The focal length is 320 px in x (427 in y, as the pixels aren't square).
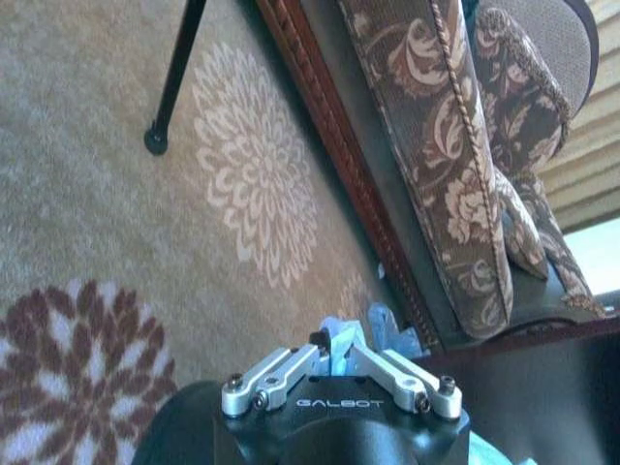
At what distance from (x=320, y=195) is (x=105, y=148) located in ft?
2.067

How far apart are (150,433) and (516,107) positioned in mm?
1647

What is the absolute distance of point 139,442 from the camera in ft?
1.231

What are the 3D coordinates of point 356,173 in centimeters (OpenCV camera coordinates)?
(12.5, -13.8, 93.2)

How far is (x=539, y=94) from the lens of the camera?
1413mm

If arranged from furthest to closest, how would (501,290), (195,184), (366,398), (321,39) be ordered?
(501,290) > (321,39) > (195,184) > (366,398)

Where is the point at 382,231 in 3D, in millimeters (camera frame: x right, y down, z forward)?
(226, -13, 1056)

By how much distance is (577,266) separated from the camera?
1335 mm

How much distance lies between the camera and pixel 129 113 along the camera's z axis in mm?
463

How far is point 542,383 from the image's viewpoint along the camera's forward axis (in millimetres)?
661

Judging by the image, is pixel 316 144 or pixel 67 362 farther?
pixel 316 144

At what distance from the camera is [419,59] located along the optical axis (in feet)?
2.216

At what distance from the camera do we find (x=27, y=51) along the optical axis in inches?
14.13

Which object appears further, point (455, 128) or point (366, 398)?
point (455, 128)

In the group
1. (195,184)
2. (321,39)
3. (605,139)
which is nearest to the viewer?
(195,184)

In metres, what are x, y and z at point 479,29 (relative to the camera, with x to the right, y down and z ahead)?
(0.649, -0.612, 1.237)

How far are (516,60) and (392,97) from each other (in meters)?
0.975

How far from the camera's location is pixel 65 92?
38.8 cm

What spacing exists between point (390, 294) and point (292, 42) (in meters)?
0.927

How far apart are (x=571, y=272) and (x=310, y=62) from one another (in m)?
1.230

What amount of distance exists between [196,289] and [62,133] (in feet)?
0.759

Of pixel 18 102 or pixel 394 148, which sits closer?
pixel 18 102

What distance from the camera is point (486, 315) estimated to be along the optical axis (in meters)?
1.120
